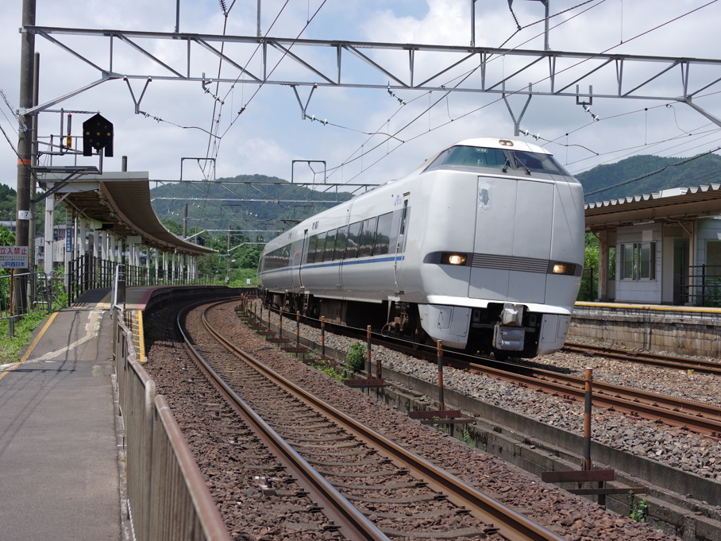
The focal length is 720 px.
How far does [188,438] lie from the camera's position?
25.3 ft

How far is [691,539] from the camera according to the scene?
18.0ft

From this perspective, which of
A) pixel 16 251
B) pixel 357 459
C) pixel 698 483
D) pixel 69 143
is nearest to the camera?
pixel 698 483

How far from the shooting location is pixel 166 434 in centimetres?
285

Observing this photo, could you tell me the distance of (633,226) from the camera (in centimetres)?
2378

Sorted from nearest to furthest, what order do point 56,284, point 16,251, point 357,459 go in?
point 357,459 → point 16,251 → point 56,284

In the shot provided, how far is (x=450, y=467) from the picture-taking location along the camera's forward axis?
6904 millimetres

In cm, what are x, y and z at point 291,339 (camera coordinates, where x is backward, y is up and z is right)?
(-2017, -195, -196)

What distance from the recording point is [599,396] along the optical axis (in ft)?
30.8

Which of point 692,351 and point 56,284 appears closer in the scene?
point 692,351

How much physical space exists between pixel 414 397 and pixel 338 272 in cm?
780

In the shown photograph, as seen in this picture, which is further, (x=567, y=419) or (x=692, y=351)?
(x=692, y=351)

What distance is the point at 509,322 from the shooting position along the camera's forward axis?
11931 millimetres

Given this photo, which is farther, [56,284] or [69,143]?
[56,284]

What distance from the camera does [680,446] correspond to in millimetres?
6954

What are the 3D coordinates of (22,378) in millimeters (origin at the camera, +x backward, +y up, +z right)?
(-11324, -1712, -5355)

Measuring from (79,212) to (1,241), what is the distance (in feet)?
9.59

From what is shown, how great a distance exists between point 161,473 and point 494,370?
30.4 feet

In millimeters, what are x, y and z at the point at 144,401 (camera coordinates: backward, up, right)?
(-4082, -748, -1235)

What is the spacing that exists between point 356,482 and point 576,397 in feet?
13.9

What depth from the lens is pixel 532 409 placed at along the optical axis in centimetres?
895

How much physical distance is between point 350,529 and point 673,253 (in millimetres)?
20313

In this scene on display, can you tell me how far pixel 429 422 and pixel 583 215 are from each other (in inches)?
217
